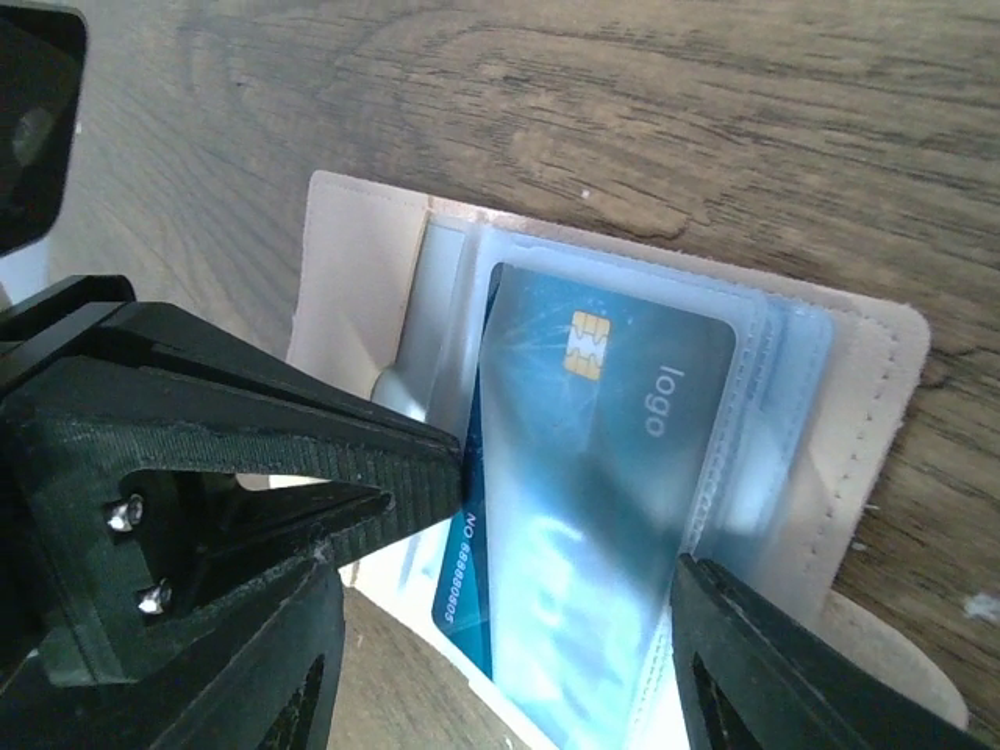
The card holder seen at [357, 258] stays put; if you carried the blue card seen at [602, 471] there, would you move it right or left across the image?
a. left
b. right
Answer: a
Would a 23 cm advance of the gripper push its fingertips past the spot where they're even with the card holder seen at [357, 258]?
a. Yes
b. No
Answer: a
Taking the blue card seen at [602, 471] as the reference, is the card holder seen at [357, 258] farther or closer from the camera's point of view?
a. closer
b. farther
Answer: b
